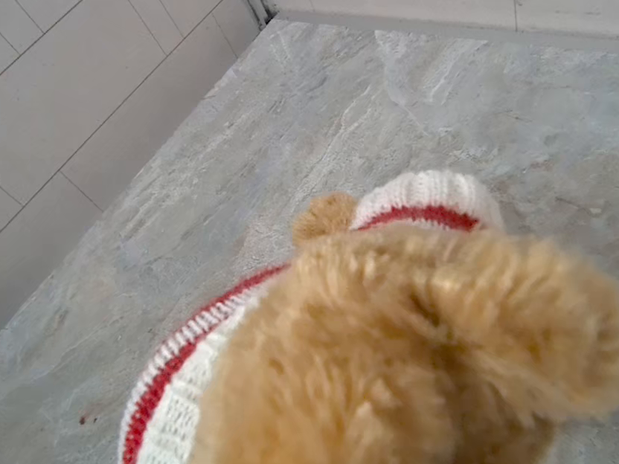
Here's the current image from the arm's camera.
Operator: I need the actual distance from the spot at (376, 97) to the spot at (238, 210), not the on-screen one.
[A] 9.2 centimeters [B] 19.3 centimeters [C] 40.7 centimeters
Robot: [B]
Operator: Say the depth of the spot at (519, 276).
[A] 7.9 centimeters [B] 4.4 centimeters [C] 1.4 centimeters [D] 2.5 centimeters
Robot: [A]
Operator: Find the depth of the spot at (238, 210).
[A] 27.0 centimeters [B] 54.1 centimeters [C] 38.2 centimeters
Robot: [B]
